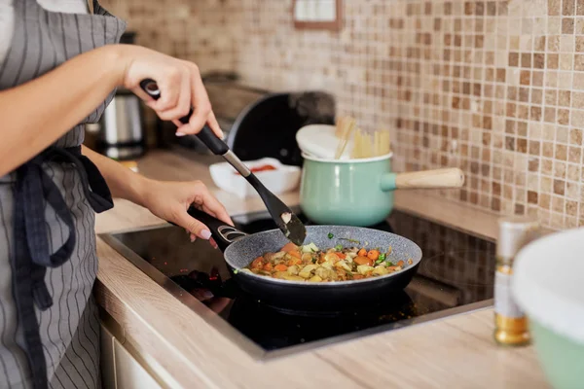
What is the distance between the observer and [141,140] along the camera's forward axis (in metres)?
2.17

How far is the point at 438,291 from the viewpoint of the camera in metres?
1.08

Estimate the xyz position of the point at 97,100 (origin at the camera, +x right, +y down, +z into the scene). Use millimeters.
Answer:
(-241, -117, 924)

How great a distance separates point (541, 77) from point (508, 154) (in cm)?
17

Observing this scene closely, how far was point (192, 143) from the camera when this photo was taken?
2.06 metres

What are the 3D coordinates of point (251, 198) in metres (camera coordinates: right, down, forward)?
(-0.09, 0.01, 1.67)

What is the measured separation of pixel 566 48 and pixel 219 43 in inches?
54.8

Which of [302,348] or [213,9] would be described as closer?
[302,348]

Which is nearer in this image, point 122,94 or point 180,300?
point 180,300

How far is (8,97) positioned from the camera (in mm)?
869

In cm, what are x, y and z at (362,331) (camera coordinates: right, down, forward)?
(9, 17, 92)

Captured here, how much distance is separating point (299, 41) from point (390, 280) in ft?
4.29

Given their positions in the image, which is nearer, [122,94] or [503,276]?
[503,276]

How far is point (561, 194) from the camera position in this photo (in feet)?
4.39

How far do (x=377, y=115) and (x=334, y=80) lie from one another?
0.23m

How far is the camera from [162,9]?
2338mm

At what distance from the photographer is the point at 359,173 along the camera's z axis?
4.48ft

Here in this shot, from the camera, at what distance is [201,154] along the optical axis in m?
2.03

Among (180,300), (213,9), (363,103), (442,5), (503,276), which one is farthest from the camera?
(213,9)

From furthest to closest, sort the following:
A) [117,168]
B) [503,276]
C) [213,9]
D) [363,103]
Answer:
[213,9], [363,103], [117,168], [503,276]

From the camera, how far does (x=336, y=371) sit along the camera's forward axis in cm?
82

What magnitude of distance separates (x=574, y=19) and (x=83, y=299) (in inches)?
36.0

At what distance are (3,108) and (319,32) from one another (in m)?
1.30
